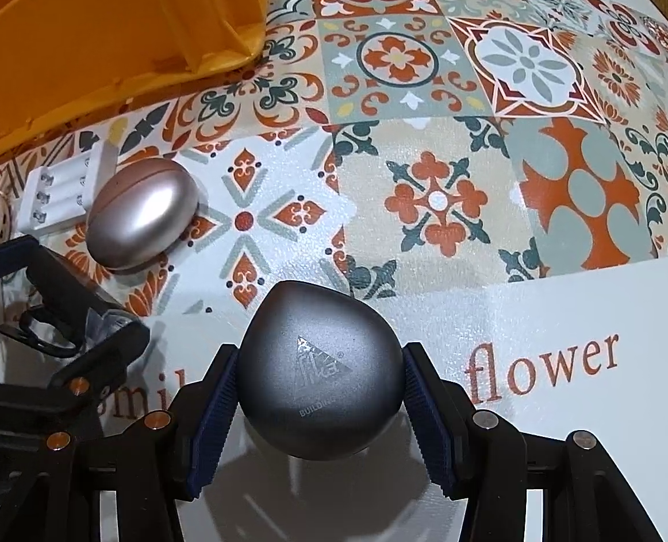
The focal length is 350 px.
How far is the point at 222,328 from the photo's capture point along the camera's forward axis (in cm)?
15.2

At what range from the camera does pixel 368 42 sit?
190 millimetres

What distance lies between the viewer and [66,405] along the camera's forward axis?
0.284 feet

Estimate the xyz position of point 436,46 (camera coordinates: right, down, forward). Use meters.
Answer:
(0.067, -0.144, 0.189)

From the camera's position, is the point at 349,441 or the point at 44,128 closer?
the point at 349,441

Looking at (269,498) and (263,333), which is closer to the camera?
(263,333)

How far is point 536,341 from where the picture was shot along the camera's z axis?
0.14 m

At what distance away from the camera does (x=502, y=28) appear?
7.63 inches

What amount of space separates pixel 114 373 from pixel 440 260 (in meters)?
0.14

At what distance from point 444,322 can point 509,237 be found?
0.05 m

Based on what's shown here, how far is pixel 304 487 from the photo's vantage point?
5.19 inches

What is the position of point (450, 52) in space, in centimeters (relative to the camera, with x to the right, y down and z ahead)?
(7.6, -13.9, 18.7)

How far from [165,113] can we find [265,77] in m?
0.07

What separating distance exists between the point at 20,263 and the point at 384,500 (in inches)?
8.67

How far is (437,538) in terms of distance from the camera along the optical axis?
122mm

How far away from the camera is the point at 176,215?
0.14 metres

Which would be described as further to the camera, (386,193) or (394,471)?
(386,193)

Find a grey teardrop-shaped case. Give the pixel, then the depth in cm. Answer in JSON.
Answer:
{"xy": [321, 378], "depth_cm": 9.8}
